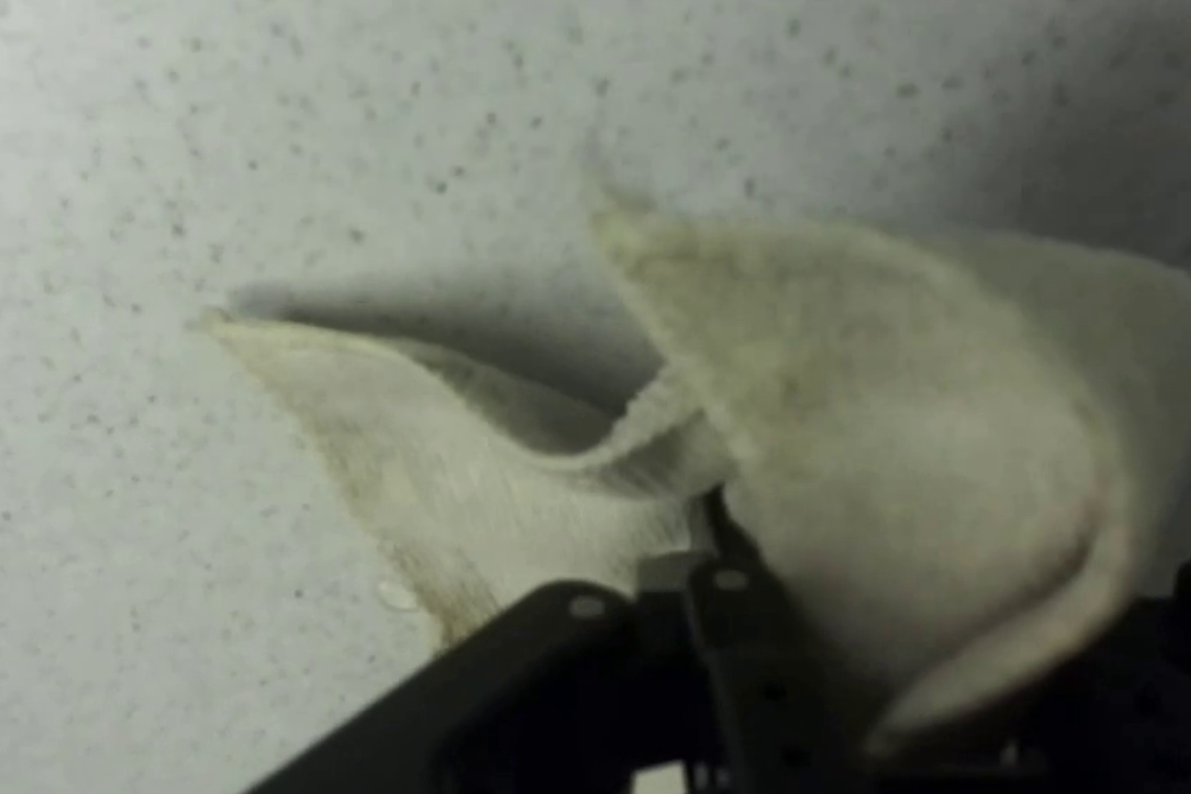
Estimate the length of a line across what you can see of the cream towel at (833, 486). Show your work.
Physical span ~ 13.0 cm
Edge pixels: (317, 450), (1165, 510)
Span in the image = sqrt((1165 - 317)**2 + (510 - 450)**2) = 850 px
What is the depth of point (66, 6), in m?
0.14
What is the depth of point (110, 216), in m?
0.16
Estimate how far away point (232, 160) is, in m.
0.15
